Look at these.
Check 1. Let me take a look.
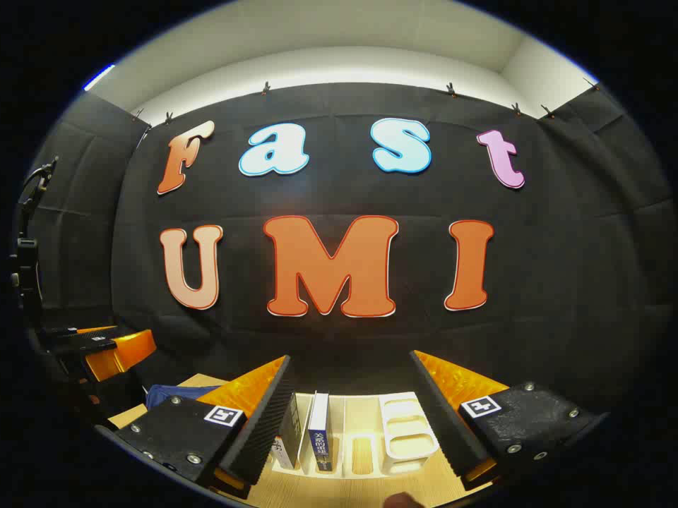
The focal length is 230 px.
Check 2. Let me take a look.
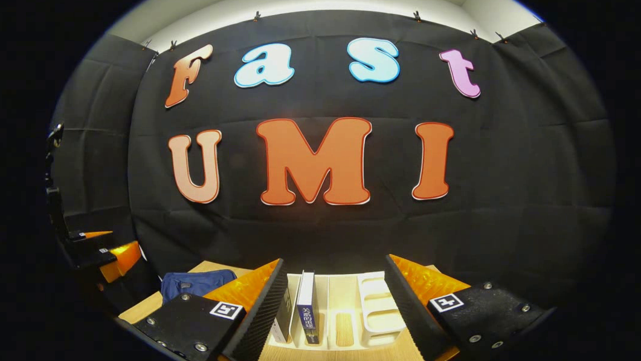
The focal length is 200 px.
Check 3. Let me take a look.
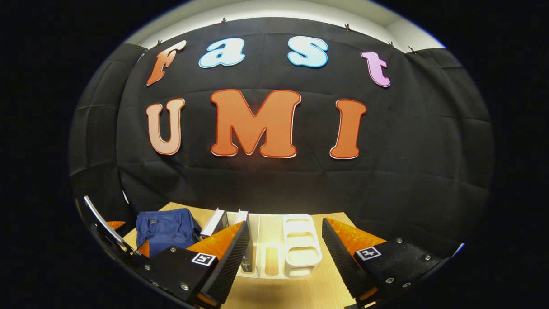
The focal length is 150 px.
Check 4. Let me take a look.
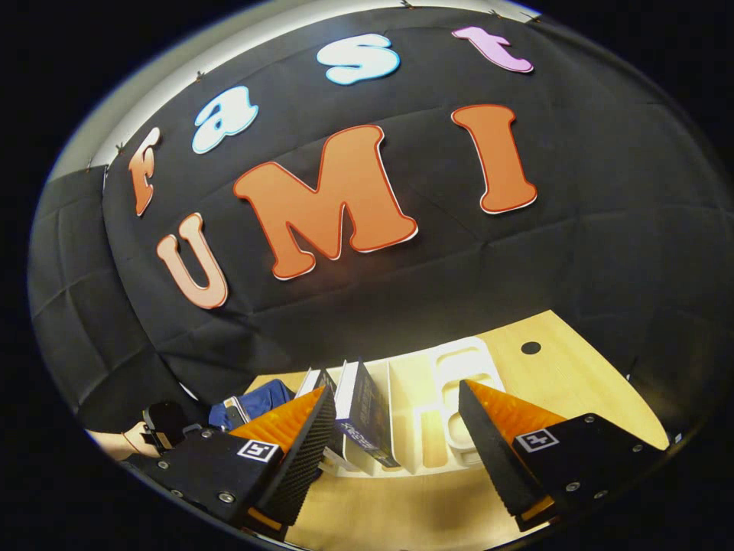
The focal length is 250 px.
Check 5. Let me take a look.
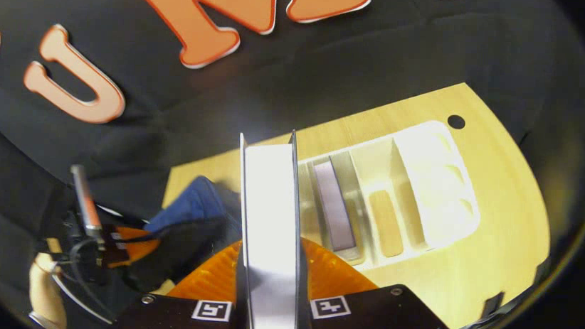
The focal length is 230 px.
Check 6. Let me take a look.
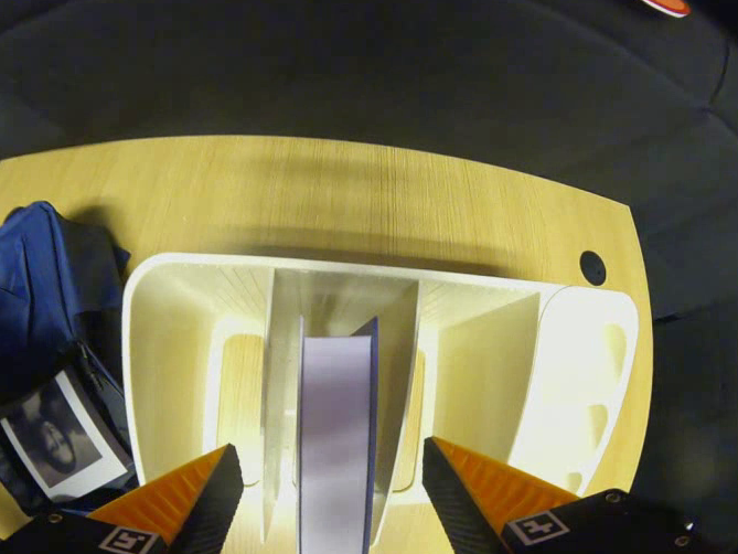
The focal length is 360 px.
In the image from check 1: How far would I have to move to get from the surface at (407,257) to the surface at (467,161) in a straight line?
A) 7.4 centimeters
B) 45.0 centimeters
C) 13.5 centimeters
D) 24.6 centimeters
B
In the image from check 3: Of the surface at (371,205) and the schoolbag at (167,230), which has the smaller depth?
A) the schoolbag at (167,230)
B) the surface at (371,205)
A
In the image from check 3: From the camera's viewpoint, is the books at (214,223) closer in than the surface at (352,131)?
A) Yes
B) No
A
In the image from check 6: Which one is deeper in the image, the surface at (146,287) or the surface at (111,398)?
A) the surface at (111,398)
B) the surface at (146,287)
A
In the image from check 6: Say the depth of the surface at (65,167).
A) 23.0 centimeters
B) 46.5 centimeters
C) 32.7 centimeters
C
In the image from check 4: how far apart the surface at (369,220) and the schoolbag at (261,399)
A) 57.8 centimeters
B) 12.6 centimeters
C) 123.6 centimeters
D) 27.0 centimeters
A
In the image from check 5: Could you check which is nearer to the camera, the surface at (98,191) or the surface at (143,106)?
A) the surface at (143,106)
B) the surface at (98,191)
A
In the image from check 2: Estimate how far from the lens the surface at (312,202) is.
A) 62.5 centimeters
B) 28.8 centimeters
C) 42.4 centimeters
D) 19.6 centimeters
A
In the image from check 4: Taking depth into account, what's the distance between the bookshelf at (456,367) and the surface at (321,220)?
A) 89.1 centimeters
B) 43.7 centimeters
B
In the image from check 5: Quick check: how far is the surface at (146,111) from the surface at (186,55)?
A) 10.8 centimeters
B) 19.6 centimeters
B
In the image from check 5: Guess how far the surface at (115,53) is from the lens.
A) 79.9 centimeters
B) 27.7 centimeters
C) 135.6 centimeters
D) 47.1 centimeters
B
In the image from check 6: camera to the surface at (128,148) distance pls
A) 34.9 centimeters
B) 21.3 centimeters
A
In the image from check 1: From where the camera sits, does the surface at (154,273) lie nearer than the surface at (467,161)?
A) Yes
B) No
A
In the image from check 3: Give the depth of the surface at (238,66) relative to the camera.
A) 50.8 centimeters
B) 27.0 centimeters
A
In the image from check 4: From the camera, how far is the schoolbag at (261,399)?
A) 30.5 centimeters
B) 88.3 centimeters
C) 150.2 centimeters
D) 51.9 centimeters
D
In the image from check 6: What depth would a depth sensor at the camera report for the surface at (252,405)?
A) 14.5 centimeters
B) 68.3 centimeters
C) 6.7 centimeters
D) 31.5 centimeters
D
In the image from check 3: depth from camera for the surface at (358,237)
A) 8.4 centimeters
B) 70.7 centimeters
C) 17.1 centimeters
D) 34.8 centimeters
A
